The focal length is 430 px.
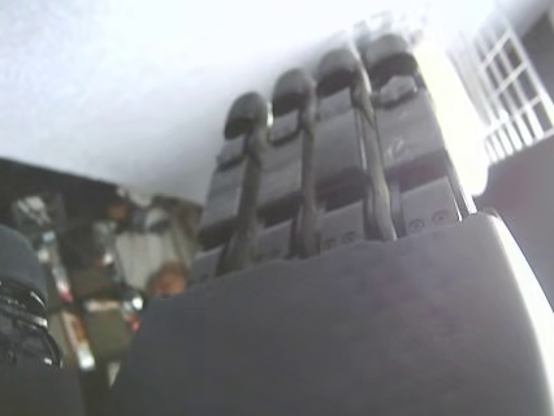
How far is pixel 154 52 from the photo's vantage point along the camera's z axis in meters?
0.317

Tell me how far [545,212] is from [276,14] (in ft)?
1.994

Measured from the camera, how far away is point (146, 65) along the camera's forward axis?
1.079 feet

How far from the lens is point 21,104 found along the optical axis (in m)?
0.311

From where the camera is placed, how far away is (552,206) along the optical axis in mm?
715

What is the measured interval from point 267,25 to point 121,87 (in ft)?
0.425

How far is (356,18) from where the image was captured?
39.3 cm

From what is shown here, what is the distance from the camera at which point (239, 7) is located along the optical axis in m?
0.308

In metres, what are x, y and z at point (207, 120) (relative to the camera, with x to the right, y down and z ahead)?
(-0.079, -0.100, 0.478)

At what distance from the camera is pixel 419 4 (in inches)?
16.44

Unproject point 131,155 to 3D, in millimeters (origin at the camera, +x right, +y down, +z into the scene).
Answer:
(-169, -62, 489)

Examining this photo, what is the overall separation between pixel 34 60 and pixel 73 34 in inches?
1.33

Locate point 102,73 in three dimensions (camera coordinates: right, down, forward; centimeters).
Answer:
(-13.2, -10.2, 31.5)

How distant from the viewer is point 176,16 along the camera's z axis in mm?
289

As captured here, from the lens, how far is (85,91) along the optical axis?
1.079 feet
